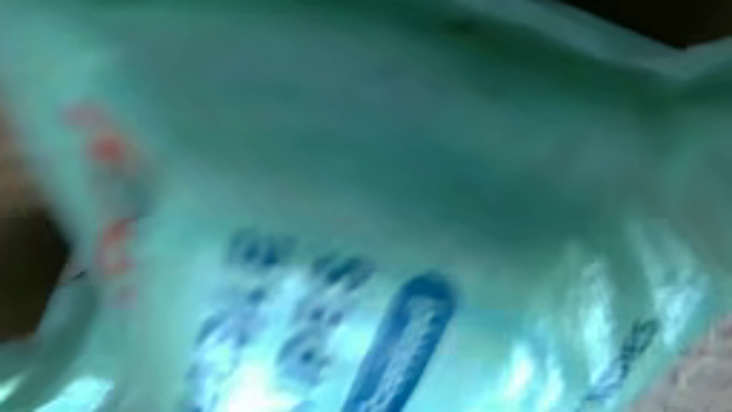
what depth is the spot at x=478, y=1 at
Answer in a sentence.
The spot at x=478, y=1 lies at roughly 79mm from the camera.
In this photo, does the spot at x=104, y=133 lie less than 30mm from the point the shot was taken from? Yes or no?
No
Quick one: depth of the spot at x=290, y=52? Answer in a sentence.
The distance from the camera to the spot at x=290, y=52 comes out to 77mm.
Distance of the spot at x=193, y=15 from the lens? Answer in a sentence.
The distance from the camera to the spot at x=193, y=15 comes out to 76mm.
